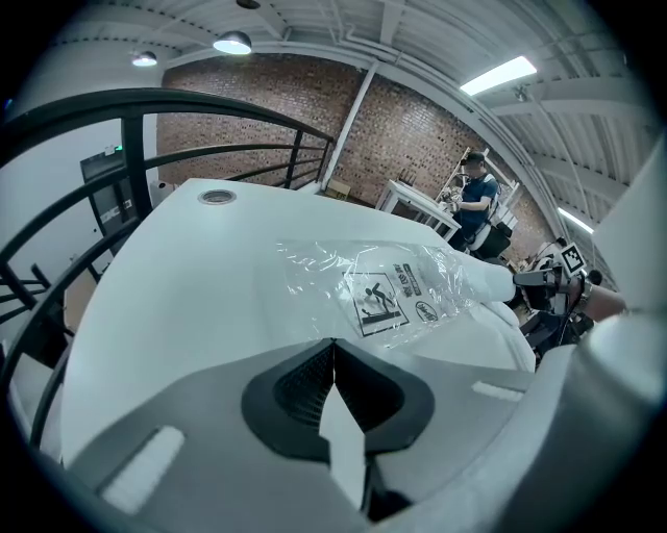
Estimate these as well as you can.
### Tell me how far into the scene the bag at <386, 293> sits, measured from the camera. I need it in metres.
0.21

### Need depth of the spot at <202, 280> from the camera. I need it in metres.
0.13

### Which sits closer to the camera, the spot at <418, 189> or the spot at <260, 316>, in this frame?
spot at <260, 316>

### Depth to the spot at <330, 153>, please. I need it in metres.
2.52

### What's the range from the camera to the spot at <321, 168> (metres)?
2.61

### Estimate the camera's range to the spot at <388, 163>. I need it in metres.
2.50

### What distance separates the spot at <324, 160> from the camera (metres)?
2.59

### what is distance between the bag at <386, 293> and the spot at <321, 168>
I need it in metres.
3.00

